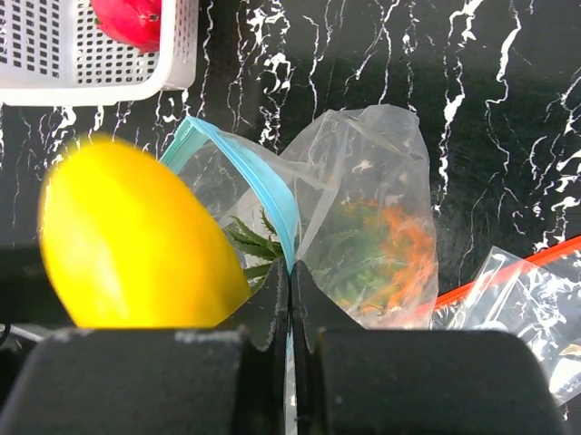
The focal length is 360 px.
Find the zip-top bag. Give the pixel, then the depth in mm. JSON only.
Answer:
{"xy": [373, 181], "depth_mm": 325}

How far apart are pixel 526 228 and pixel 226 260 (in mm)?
327

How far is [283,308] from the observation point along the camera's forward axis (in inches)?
3.75

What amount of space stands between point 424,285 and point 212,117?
0.299 metres

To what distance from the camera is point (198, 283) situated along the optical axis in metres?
0.105

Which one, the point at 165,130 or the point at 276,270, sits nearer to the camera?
the point at 276,270

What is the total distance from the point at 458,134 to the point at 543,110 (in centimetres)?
7.4

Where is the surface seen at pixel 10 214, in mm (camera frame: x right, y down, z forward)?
(-421, -11, 522)

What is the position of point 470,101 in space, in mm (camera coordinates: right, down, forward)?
(171, -116, 341)

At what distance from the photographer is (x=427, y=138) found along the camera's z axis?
0.355 metres

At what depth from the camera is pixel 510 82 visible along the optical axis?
1.084 ft

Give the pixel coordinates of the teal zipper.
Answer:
(263, 181)

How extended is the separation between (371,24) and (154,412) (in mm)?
408

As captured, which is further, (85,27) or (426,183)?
(85,27)

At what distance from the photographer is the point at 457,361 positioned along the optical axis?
1.28 inches

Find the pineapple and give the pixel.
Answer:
[381, 245]

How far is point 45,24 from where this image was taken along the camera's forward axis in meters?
0.442

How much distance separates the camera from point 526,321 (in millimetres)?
340

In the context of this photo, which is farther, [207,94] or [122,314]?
[207,94]

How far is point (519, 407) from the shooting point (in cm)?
3.0
